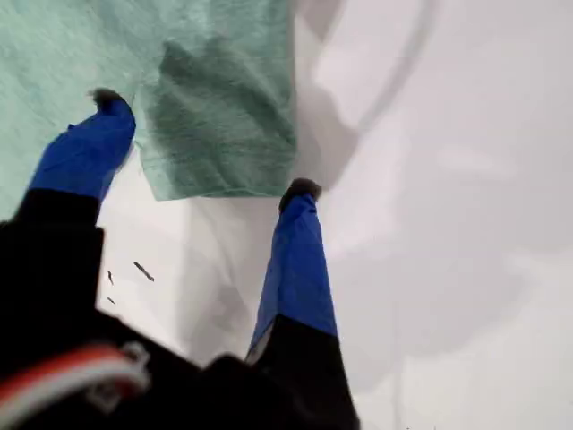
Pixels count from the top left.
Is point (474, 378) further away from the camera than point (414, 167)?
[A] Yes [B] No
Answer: A
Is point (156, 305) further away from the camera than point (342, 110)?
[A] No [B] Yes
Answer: B
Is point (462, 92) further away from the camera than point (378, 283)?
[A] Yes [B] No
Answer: B
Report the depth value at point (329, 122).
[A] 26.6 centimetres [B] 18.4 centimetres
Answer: B
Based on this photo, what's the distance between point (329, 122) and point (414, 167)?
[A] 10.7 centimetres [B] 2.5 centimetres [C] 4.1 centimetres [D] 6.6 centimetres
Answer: C
